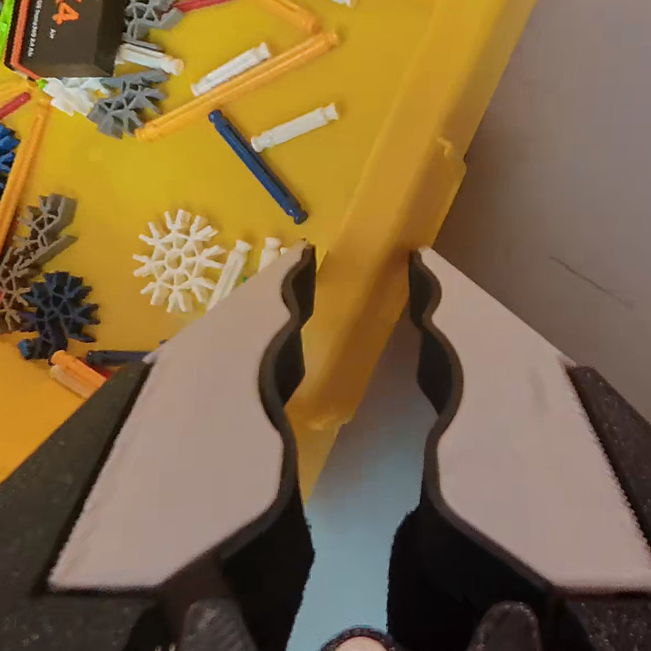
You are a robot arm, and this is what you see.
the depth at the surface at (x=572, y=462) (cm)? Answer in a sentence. The camera is 7.6 cm from the surface at (x=572, y=462).
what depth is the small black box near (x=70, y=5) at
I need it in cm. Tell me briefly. Looks like 21.6 cm.
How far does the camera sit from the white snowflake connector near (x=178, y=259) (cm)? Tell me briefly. Around 21.7 cm.
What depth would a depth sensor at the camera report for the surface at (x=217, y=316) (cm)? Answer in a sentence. It's roughly 10.9 cm from the lens.
